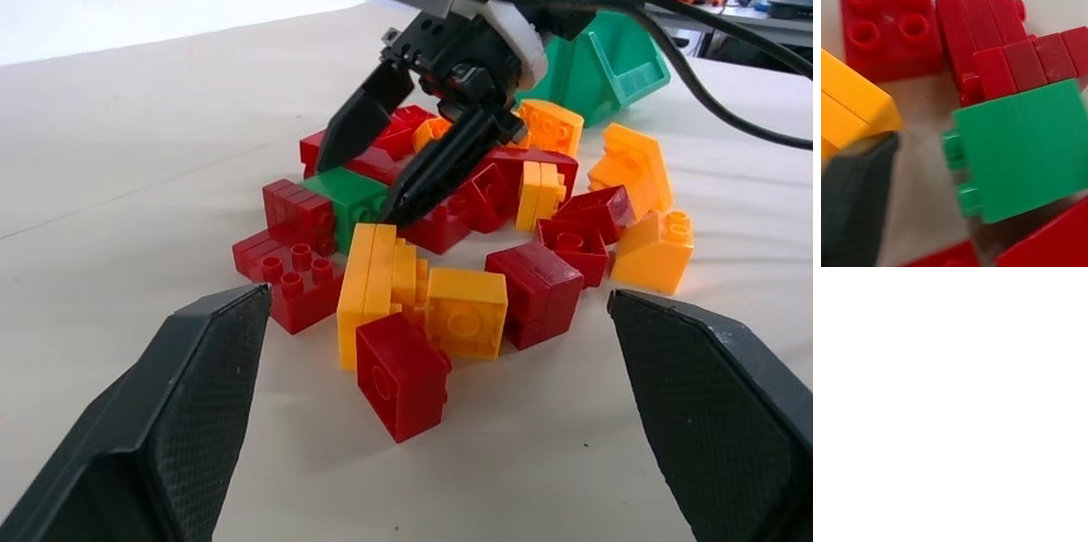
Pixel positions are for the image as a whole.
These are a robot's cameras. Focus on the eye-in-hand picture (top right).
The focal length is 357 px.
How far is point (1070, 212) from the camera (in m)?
0.098
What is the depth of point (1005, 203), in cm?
9.1
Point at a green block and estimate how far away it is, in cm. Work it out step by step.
Position in the image: (1027, 148)
Opposite edges: (1005, 96), (1043, 206)
Apparent span = √((1043 - 1005)² + (206 - 96)²) = 116 px
True span ≈ 3.1 cm
Depth = focal length · true span / apparent span = 357 · 3.1 / 116 = 9.5 cm
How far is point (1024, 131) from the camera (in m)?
0.098
